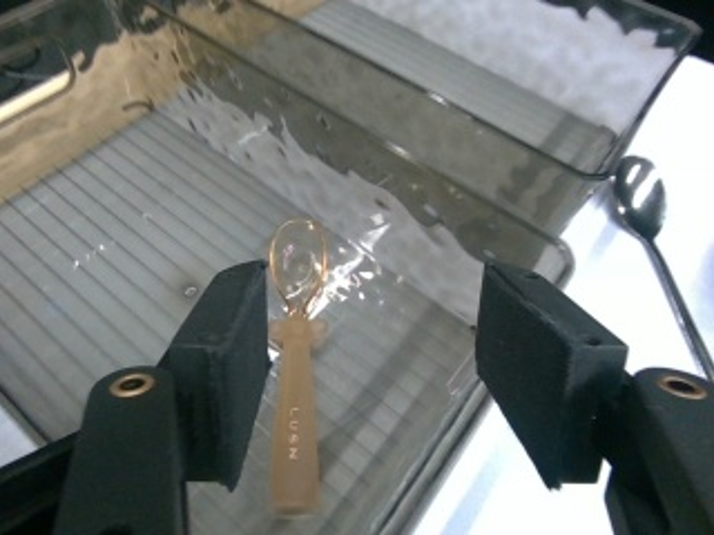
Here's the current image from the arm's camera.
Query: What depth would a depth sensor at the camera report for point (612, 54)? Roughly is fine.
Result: 30 centimetres
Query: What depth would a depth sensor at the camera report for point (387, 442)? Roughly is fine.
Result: 20 centimetres
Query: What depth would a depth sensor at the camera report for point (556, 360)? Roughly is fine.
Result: 8 centimetres
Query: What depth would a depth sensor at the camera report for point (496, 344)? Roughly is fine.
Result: 10 centimetres
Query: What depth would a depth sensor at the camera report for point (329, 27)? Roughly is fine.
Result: 36 centimetres
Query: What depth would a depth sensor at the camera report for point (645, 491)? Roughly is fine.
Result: 6 centimetres
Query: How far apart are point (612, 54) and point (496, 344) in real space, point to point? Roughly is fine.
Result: 28 centimetres
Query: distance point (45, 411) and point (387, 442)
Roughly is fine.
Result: 14 centimetres
